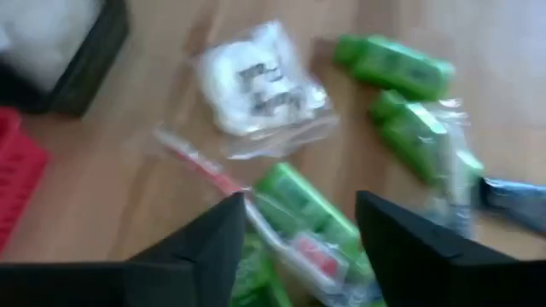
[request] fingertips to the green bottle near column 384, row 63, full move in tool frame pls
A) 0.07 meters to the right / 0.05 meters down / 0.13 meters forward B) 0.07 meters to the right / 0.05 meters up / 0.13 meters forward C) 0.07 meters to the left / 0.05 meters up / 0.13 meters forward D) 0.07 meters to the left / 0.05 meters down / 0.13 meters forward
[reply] B
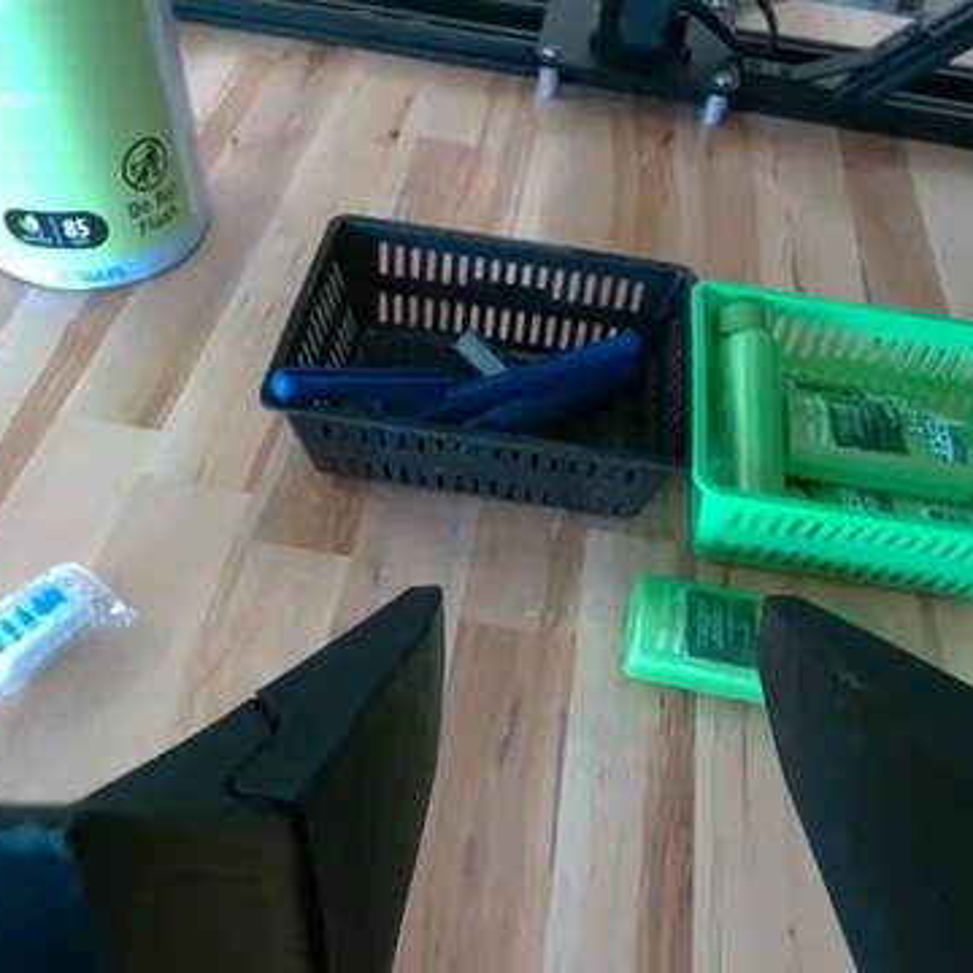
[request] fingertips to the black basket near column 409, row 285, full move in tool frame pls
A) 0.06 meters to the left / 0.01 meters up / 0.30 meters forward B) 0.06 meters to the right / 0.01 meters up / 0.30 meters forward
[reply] A
